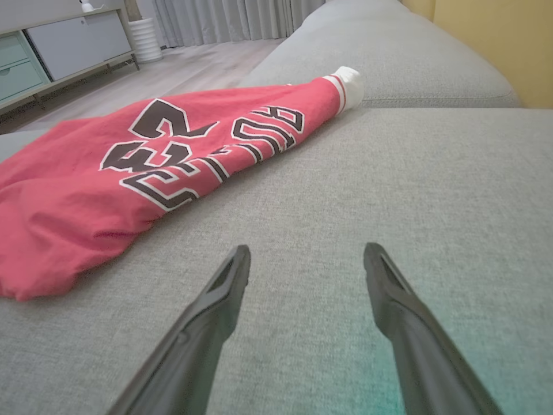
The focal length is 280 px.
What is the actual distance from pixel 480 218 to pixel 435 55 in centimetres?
54.2

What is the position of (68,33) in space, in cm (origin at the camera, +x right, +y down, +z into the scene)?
(-144.6, -121.1, 214.1)

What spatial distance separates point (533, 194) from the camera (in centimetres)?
17.2

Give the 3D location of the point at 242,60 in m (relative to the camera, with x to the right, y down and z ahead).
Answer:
(-0.281, -1.246, 2.556)

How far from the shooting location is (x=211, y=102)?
0.29m

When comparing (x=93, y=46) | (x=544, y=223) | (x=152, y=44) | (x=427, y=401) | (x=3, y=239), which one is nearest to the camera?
(x=427, y=401)

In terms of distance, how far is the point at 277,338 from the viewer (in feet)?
0.42

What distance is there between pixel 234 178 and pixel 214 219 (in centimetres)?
4.8

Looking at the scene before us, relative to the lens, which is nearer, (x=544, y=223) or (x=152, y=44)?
(x=544, y=223)

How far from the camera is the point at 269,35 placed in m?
3.36

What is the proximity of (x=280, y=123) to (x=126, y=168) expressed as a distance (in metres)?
0.13

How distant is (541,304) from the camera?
0.12m

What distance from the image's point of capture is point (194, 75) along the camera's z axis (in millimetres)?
2338

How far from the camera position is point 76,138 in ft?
0.88

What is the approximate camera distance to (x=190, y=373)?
0.06 metres

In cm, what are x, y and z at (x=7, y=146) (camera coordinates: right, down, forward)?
(-36.8, -8.3, 41.6)

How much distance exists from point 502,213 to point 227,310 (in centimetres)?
17.5

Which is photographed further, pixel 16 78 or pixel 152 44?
pixel 152 44

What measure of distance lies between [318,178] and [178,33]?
4.10m

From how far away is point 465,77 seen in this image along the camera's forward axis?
0.48m

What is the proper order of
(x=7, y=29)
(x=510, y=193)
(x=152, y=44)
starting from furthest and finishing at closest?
(x=152, y=44) > (x=7, y=29) > (x=510, y=193)

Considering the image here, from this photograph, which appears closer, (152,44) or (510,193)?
(510,193)

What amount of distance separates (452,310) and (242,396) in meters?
0.10
